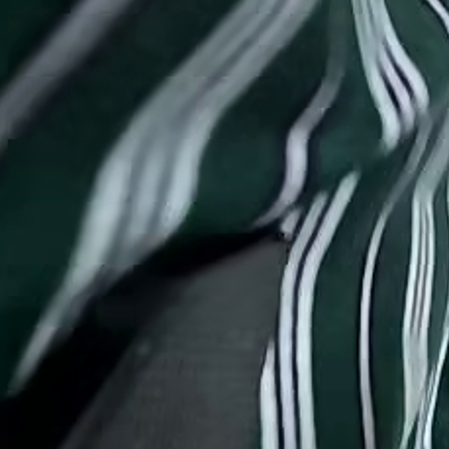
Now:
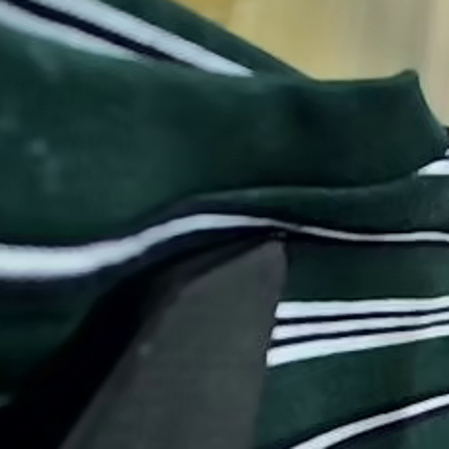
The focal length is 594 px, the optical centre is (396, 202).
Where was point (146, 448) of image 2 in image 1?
on the gripper
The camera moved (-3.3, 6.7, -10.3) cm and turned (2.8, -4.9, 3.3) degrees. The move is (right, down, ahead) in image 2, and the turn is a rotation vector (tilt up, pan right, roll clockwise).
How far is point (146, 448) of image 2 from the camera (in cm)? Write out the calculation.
In image 1: it moves with the camera, so can't triangulate
Depth by eye ≈ 6.5 cm
